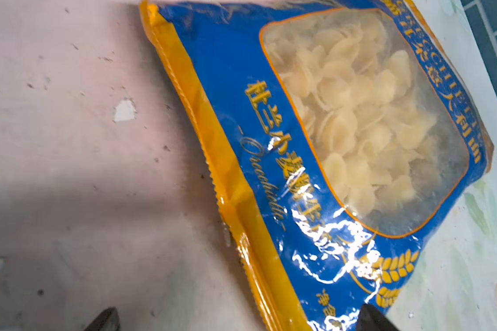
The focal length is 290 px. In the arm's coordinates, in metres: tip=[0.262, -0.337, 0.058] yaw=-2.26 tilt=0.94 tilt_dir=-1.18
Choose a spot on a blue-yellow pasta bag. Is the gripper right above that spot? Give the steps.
Blue-yellow pasta bag: at (346, 142)
Going straight down, the gripper lands at: (175, 301)
Gap right in the image ≈ 0.073 m
Gap up in the image ≈ 0.070 m
Image right, in the arm's axes = (cos(yaw), sin(yaw)) = (cos(-2.26), sin(-2.26)) = (-0.636, -0.772)
Image up, in the arm's axes = (-sin(yaw), cos(yaw)) = (0.772, -0.636)
Move = gap right * image right + gap up * image up = 0.073 * (-0.636, -0.772) + 0.070 * (0.772, -0.636) = (0.008, -0.101) m
Goal = tip + move = (0.262, -0.337) + (0.008, -0.101) = (0.270, -0.438) m
Length of the move = sqrt(0.008^2 + (-0.101)^2) = 0.101 m
Lined up (within 0.02 m)? 0.101 >= 0.02, so no
